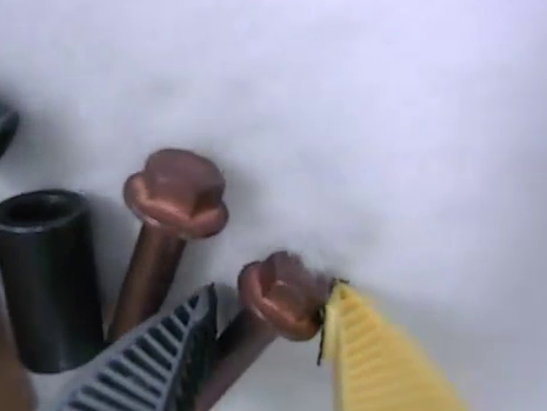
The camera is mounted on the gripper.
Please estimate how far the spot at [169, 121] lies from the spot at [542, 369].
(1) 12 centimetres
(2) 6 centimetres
(1) 12 centimetres
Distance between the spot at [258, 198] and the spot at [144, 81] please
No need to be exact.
4 centimetres
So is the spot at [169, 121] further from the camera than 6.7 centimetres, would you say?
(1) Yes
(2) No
(1) Yes
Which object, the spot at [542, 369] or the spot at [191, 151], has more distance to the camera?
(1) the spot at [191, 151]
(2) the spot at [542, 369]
(2) the spot at [542, 369]
